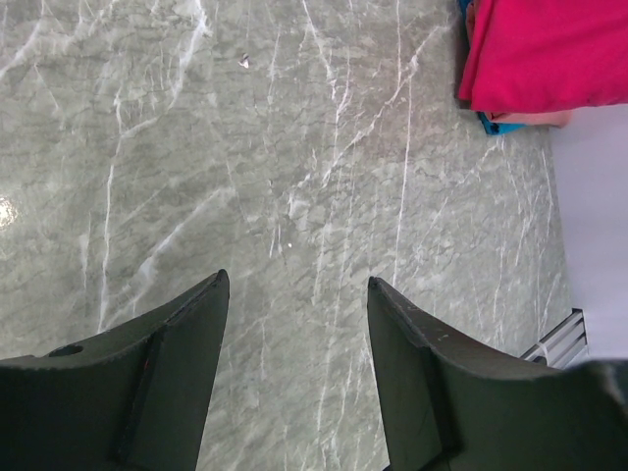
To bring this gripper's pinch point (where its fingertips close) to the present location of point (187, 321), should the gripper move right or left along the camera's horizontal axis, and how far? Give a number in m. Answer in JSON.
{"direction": "left", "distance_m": 0.027}

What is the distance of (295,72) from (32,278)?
0.265 metres

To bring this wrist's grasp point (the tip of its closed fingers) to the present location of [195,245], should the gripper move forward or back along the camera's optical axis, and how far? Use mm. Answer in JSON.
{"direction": "forward", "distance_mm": 141}

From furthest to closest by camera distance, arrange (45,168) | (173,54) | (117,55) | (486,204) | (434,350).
(486,204)
(173,54)
(117,55)
(45,168)
(434,350)

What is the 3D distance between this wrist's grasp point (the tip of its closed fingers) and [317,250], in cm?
21.0

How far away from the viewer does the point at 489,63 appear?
1.518 ft

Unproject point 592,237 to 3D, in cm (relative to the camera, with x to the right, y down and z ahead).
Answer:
(50.5, 0.0, 68.6)

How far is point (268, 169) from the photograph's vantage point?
0.331m

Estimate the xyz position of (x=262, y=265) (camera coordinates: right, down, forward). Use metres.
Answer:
(-0.042, 0.023, 0.324)

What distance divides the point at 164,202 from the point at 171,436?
213 mm

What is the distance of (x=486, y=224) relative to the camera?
54.0 centimetres

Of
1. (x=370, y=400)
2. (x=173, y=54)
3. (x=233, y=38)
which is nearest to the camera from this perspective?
(x=173, y=54)

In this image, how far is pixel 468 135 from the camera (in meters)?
0.521

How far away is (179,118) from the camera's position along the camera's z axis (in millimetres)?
287

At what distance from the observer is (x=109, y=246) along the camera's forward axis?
25.5 centimetres

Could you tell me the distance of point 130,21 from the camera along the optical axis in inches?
10.57

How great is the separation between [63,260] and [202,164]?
0.381 feet

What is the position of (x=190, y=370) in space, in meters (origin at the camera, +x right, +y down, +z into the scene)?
(-0.034, 0.037, 0.106)

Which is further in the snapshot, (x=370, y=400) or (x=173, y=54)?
(x=370, y=400)

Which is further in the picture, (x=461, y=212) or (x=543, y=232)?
(x=543, y=232)

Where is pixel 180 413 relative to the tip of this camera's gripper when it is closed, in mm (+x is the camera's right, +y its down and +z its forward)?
(-28, 27, -52)

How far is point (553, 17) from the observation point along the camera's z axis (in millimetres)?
420

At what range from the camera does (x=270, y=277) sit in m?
0.329

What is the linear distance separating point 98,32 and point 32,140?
0.087 metres

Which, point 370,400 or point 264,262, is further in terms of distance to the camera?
point 370,400

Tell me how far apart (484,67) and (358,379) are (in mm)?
396

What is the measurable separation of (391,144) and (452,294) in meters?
0.206
